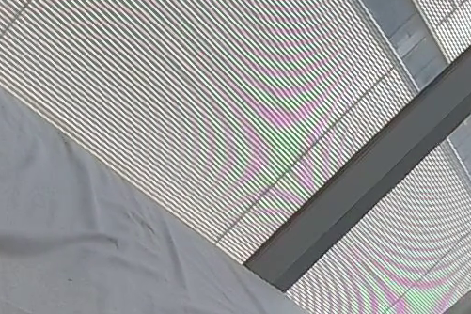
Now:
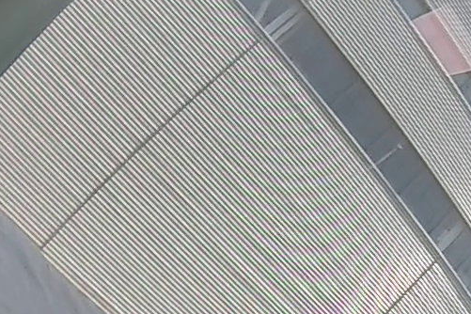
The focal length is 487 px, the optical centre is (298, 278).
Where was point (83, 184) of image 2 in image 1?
out of view
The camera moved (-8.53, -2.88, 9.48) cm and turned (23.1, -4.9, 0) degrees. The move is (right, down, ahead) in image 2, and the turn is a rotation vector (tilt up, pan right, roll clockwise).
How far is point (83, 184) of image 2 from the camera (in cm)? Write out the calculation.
In image 1: out of view, so can't triangulate
Depth ≈ 100.1 cm
